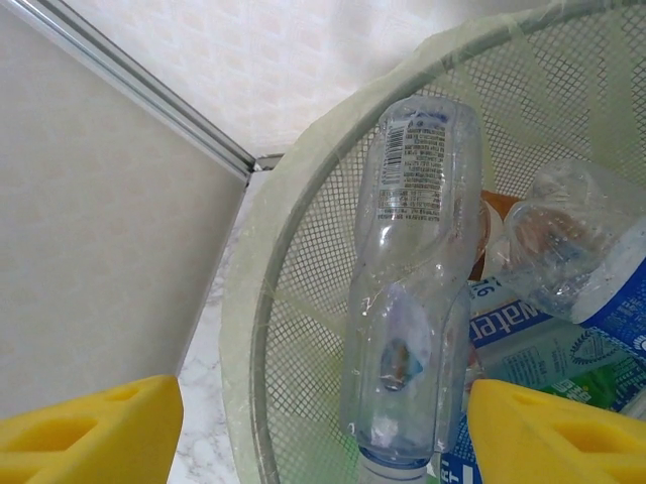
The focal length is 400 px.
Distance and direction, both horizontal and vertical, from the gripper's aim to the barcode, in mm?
Move 28 mm right and 28 mm up to align with the barcode.
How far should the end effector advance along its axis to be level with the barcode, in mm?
Looks like 102 mm.
